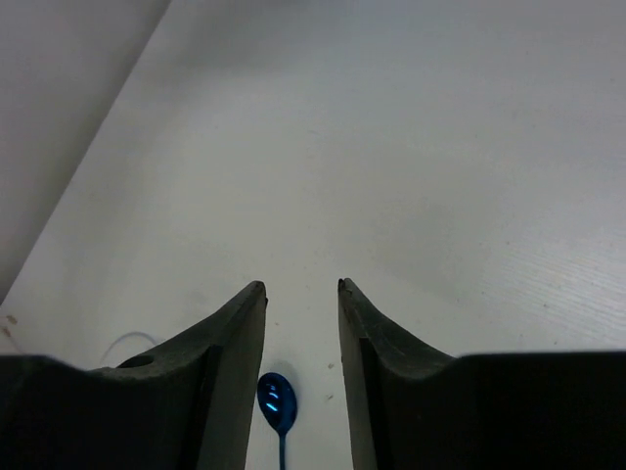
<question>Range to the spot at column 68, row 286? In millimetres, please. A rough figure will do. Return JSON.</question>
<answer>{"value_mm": 541}</answer>
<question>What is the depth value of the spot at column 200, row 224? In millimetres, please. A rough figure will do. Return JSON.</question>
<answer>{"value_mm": 471}</answer>
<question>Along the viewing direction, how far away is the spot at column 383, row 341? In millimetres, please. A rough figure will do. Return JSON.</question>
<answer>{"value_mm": 86}</answer>
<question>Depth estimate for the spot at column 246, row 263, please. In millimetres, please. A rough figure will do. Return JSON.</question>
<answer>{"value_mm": 424}</answer>
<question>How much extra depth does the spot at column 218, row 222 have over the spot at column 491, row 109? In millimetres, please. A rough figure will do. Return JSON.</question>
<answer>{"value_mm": 102}</answer>
